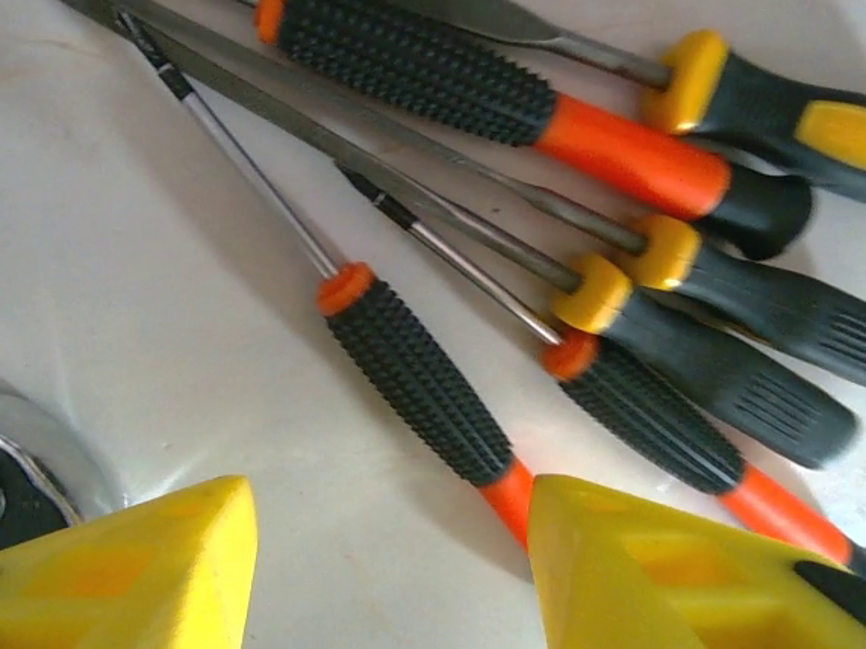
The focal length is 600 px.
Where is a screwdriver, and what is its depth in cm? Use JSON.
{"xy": [392, 55], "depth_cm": 8.6}
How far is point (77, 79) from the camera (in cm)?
9.1
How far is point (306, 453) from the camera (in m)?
0.111
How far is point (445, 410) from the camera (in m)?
0.101
